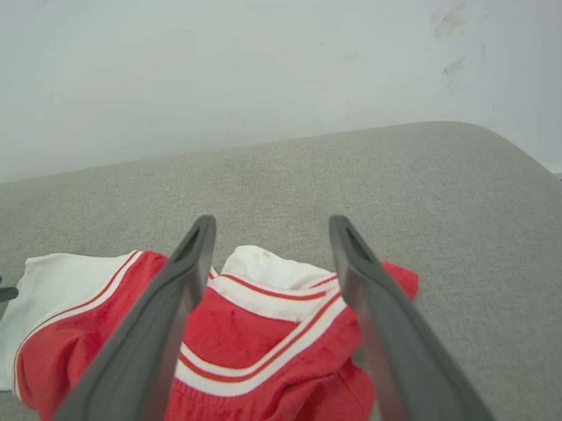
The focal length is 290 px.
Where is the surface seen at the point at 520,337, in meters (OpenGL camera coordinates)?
(0.167, -0.089, -0.200)

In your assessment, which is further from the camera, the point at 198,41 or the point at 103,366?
the point at 198,41

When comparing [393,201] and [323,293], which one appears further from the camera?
[393,201]

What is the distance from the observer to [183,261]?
84mm

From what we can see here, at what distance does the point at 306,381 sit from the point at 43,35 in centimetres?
71.9

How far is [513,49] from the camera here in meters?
0.55

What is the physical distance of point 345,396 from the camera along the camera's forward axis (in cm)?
17.4

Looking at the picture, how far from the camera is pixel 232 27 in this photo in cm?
51.0

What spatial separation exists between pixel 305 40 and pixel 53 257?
52.5 cm

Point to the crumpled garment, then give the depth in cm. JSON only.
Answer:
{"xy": [258, 327], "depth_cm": 20.1}

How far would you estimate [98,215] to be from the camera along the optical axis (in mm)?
348

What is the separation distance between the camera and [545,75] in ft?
1.90

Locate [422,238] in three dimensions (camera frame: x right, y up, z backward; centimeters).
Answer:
(13.2, -2.6, -27.2)

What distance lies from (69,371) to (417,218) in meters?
0.32

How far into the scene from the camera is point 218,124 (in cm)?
62.8

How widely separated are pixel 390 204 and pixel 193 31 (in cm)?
47.2

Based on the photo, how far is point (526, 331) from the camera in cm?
20.3

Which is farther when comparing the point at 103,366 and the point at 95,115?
the point at 95,115
